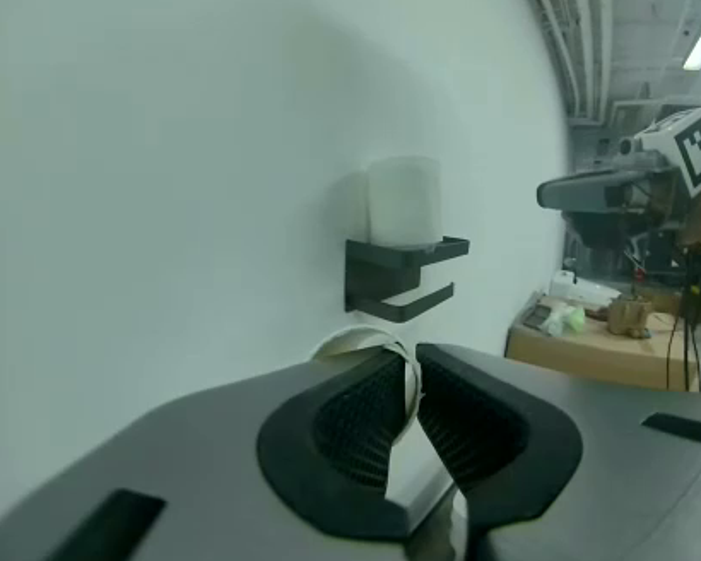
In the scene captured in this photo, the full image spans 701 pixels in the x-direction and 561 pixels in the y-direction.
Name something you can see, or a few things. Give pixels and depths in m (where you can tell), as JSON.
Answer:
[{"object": "empty cardboard tube", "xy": [354, 344]}, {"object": "roll", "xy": [404, 200], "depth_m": 0.274}]

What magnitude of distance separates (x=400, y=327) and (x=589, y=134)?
482.0cm

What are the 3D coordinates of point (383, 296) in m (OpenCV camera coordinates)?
(0.047, 0.024, 0.375)

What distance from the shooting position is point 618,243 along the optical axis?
186 mm

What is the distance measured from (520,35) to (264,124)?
1313 millimetres

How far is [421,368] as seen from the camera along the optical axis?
10.5cm

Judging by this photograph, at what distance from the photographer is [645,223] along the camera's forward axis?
0.147 metres

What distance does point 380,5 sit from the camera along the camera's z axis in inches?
9.41

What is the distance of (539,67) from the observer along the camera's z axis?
924 millimetres

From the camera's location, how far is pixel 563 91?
1.748 m

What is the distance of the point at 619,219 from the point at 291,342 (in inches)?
14.74

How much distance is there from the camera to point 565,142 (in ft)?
6.497

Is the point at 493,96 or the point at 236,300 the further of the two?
the point at 493,96

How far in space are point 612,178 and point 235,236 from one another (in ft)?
1.129

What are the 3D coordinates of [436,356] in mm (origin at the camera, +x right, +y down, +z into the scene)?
(33, 31, 99)

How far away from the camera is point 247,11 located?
0.160 meters

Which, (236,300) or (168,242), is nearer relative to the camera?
(168,242)

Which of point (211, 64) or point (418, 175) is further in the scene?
point (418, 175)
